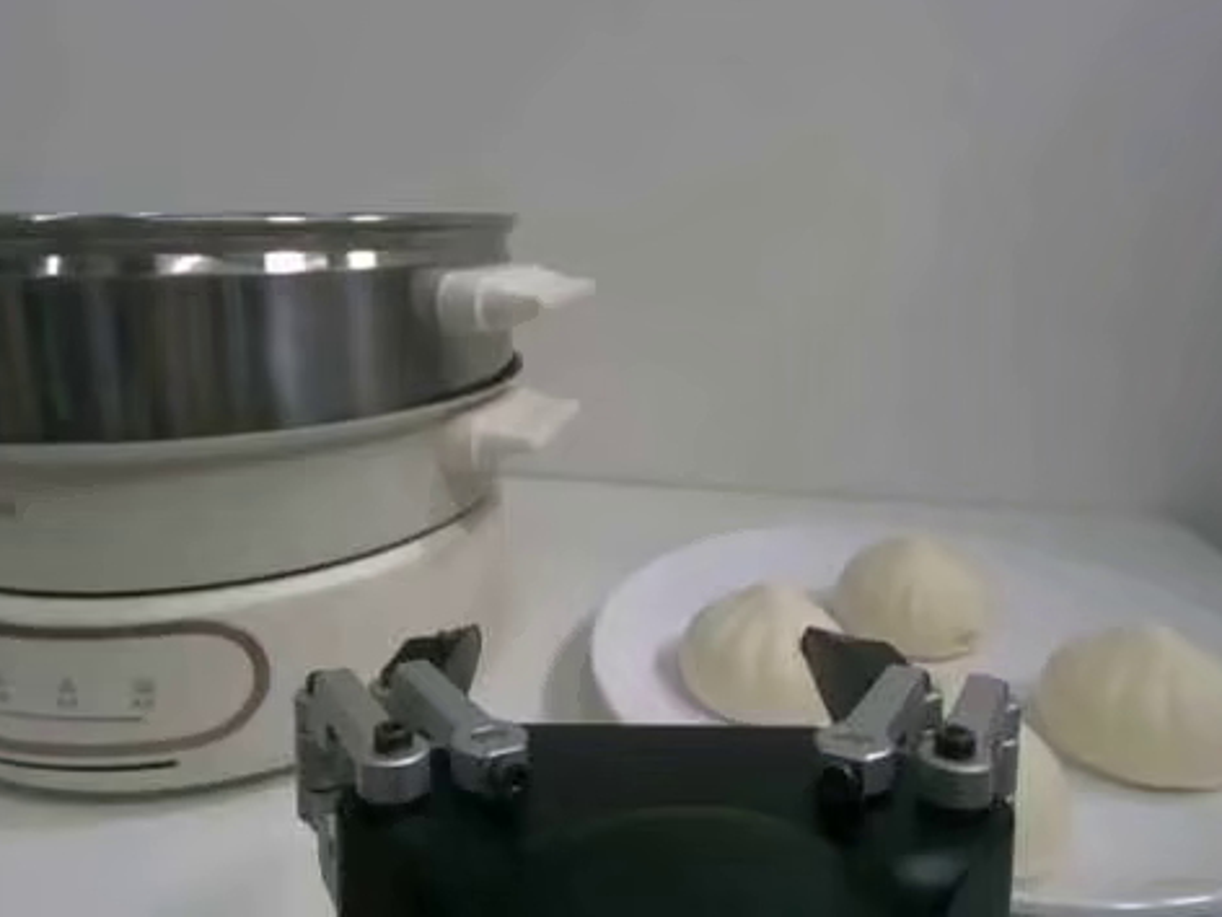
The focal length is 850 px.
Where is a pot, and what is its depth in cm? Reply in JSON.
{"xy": [22, 330], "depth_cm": 25.5}
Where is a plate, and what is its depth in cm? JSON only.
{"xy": [1174, 853], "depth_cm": 30.4}
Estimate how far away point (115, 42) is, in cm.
70.1
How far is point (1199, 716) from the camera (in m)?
0.322
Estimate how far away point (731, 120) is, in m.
0.619
